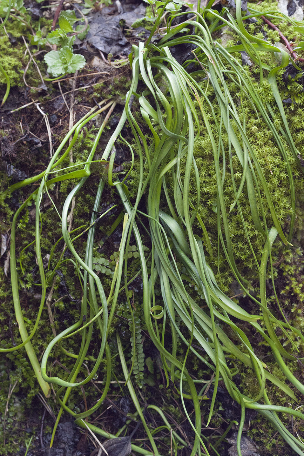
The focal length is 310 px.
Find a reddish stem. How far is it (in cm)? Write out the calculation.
Pixel: (282, 37)
Endpoints: (264, 16), (301, 60)
Size in the image = √((301 − 264)² + (60 − 16)²) = 57 px
Physical size ≈ 5.3 cm
Distance from the camera = focal length × physical size ÷ size in the image = 310 × 5.3 ÷ 57 = 28.8 cm
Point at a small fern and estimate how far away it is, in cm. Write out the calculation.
Pixel: (137, 351)
Endpoints: (134, 315), (140, 387)
Size in the image = √((140 − 134)² + (387 − 315)²) = 72 px
Physical size ≈ 6.2 cm
Distance from the camera = focal length × physical size ÷ size in the image = 310 × 6.2 ÷ 72 = 26.7 cm
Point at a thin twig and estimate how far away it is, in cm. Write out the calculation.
Pixel: (82, 76)
Endpoints: (51, 81), (108, 71)
Size in the image = √((108 − 51)² + (81 − 71)²) = 58 px
Physical size ≈ 5.8 cm
Distance from the camera = focal length × physical size ÷ size in the image = 310 × 5.8 ÷ 58 = 31.0 cm
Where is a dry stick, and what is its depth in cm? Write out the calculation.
Pixel: (71, 152)
Endpoints: (70, 231), (77, 71)
Size in the image = √((77 − 70)² + (231 − 71)²) = 160 px
Physical size ≈ 15.6 cm
Distance from the camera = focal length × physical size ÷ size in the image = 310 × 15.6 ÷ 160 = 30.2 cm
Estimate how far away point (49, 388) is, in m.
0.267
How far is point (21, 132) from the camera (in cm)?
30.1
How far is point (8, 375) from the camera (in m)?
0.281
